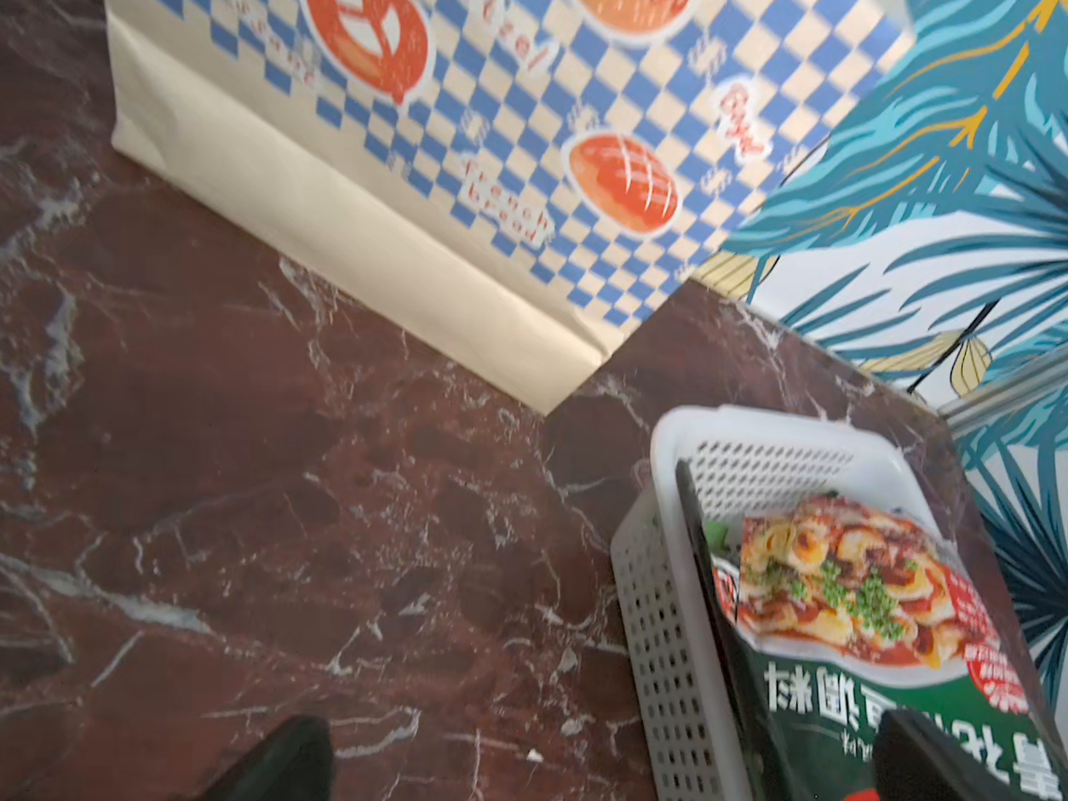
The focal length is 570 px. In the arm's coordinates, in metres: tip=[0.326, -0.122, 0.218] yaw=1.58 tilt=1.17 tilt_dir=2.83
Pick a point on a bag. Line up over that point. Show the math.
Bag: pixel (492, 102)
Spot straight below the gripper: (298, 790)
Offset right in the image ≈ -0.024 m (measured in the arm's xy plane; from this camera angle, the point appears right of the landing spot)
Offset up in the image ≈ 0.215 m
Image right, in the arm's axes = (cos(yaw), sin(yaw)) = (cos(1.58), sin(1.58)) = (-0.009, 1.000)
Image up, in the arm's axes = (-sin(yaw), cos(yaw)) = (-1.000, -0.009)
Move = offset right * image right + offset up * image up = -0.024 * (-0.009, 1.000) + 0.215 * (-1.000, -0.009) = (-0.215, -0.026) m
Target = tip + move = (0.326, -0.122) + (-0.215, -0.026) = (0.111, -0.148) m
Length of the move = sqrt((-0.215)^2 + (-0.026)^2) = 0.217 m
Lined up already (within 0.02 m)? 0.217 >= 0.02, so no
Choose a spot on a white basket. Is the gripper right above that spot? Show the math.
White basket: pixel (765, 460)
Spot straight below the gripper: (298, 790)
Offset right in the image ≈ 0.204 m
Offset up in the image ≈ 0.164 m
Image right, in the arm's axes = (cos(yaw), sin(yaw)) = (cos(1.58), sin(1.58)) = (-0.009, 1.000)
Image up, in the arm's axes = (-sin(yaw), cos(yaw)) = (-1.000, -0.009)
Move = offset right * image right + offset up * image up = 0.204 * (-0.009, 1.000) + 0.164 * (-1.000, -0.009) = (-0.166, 0.203) m
Target = tip + move = (0.326, -0.122) + (-0.166, 0.203) = (0.160, 0.081) m
Length of the move = sqrt((-0.166)^2 + 0.203^2) = 0.262 m
Lined up (within 0.02 m)? 0.262 >= 0.02, so no
